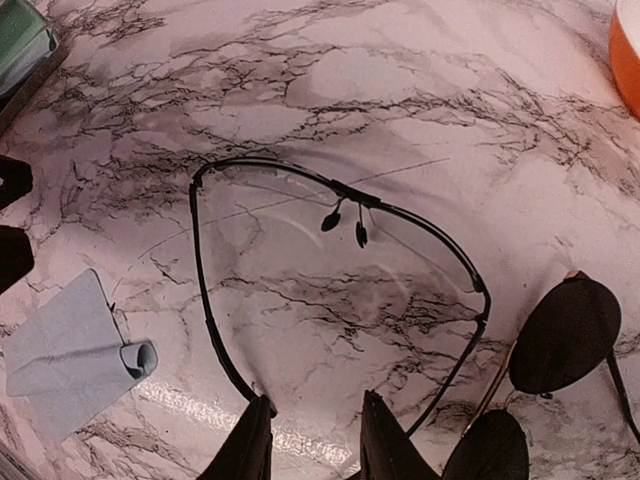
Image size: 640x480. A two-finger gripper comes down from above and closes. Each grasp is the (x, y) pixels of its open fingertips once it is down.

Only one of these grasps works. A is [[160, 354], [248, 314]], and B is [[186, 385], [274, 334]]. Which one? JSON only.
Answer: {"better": "B", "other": "slips"}

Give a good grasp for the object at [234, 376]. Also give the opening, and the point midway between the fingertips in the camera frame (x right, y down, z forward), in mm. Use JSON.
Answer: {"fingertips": [[182, 374], [279, 343]], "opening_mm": 58, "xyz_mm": [-43, 63, 166]}

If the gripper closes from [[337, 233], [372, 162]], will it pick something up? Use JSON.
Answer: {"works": true}

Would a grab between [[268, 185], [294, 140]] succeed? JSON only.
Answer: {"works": false, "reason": "misses"}

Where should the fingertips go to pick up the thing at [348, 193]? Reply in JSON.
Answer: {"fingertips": [[336, 219], [363, 171]]}

